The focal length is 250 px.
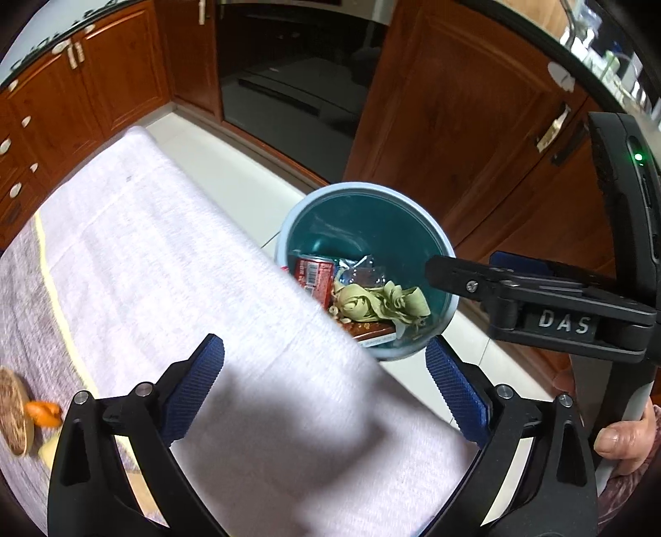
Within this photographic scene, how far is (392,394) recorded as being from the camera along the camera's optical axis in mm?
176

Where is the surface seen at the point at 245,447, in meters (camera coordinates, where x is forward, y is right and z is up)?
(0.143, -0.056, -0.129)

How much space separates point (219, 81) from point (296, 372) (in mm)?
994

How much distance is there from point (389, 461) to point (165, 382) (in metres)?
0.174

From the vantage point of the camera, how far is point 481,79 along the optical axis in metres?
0.281

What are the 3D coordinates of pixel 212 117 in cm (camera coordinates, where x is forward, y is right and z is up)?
(88.0, -47.4, 64.8)

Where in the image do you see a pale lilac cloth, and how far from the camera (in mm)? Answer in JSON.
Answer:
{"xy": [165, 269], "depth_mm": 192}

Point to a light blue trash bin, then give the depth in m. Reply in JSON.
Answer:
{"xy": [392, 234], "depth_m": 0.395}

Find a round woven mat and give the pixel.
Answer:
(13, 413)

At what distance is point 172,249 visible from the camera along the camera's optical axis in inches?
7.90

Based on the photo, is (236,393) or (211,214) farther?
(211,214)

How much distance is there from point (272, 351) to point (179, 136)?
124.3cm

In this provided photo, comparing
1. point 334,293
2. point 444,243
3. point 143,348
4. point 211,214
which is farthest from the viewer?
point 334,293

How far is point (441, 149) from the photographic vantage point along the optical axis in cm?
45.0

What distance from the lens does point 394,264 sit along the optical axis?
433mm

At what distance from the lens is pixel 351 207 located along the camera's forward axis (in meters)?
0.366

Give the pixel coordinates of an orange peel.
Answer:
[41,413]

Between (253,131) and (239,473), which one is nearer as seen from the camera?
(239,473)

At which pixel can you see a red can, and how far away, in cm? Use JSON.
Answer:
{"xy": [315, 275], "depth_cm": 37.1}

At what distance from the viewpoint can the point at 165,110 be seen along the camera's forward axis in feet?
3.272

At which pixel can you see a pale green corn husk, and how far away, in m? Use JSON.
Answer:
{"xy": [380, 303], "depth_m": 0.368}

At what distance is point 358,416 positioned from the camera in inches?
6.52

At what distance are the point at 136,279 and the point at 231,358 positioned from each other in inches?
4.53
